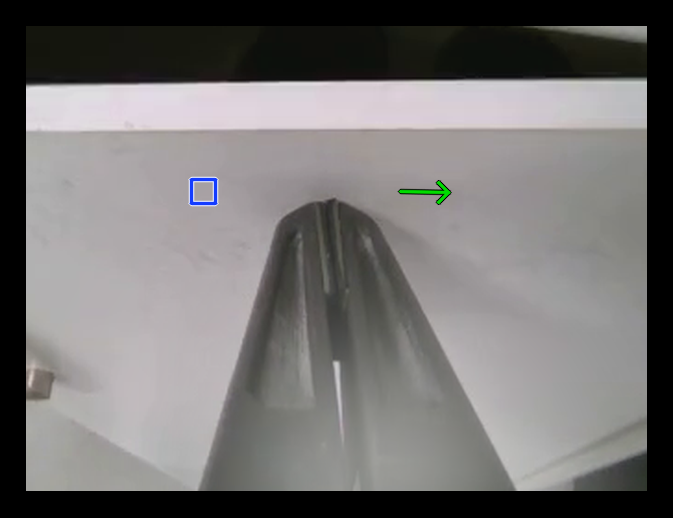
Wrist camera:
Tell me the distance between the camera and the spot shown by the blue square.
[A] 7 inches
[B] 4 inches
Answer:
A
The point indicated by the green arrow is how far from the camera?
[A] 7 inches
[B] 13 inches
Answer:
A
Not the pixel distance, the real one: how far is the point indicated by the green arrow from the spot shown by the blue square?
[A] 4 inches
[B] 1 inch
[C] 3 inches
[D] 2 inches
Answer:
C
